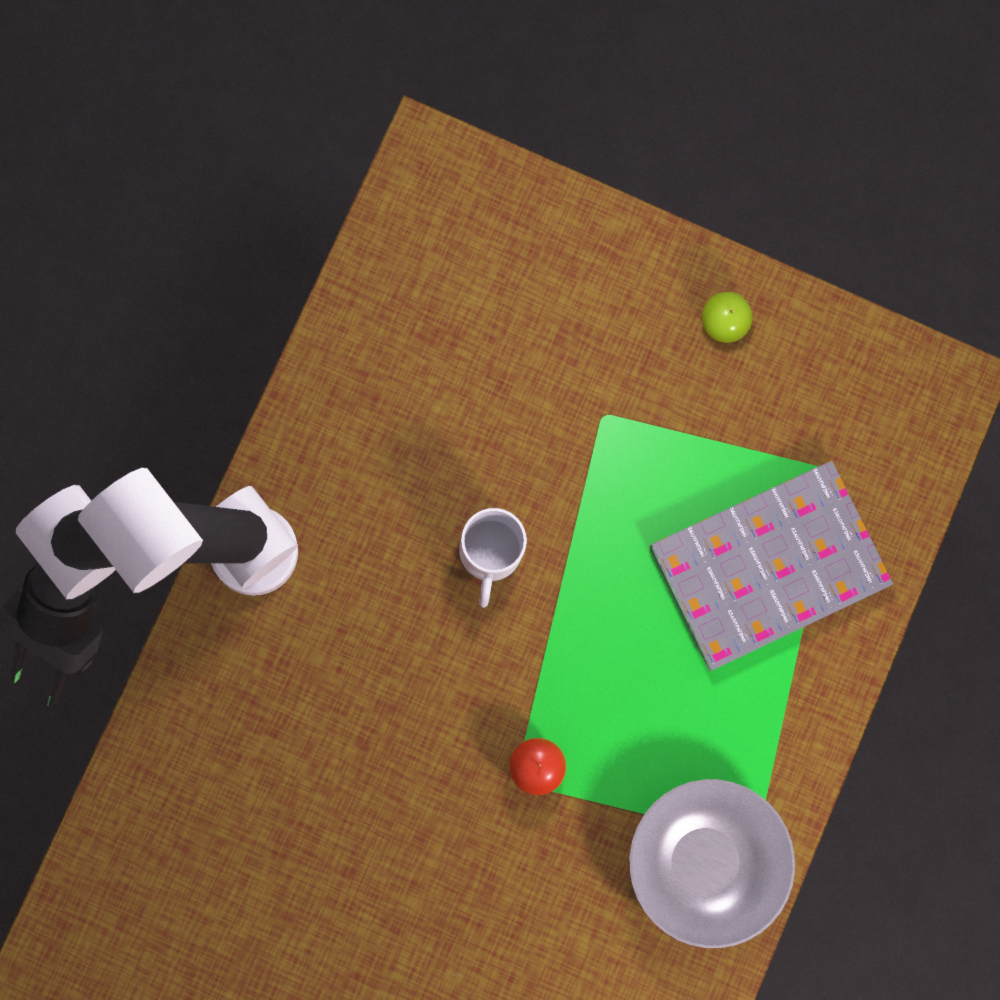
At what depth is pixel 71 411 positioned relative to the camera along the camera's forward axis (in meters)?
3.46

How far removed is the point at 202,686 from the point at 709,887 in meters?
0.63

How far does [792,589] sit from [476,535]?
14.82 inches

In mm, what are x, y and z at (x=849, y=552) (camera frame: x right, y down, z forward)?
(412, 62, 2527)

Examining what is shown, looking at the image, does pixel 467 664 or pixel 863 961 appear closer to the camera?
pixel 467 664

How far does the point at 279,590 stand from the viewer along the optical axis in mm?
2513

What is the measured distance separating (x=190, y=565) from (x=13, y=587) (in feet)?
3.25

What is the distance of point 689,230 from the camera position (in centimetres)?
260.5

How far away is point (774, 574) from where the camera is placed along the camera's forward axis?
2519mm

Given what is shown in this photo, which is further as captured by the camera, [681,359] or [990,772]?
[990,772]

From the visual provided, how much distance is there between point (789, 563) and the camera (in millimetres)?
2521

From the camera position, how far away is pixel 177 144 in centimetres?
353.5

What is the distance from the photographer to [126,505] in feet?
6.28

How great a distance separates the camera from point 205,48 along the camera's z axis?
11.689ft

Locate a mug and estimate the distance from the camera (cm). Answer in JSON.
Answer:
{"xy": [492, 547], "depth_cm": 252.9}

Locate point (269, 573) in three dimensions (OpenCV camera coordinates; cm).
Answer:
(-26.6, 8.5, 248.0)

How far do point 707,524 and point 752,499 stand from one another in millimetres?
62
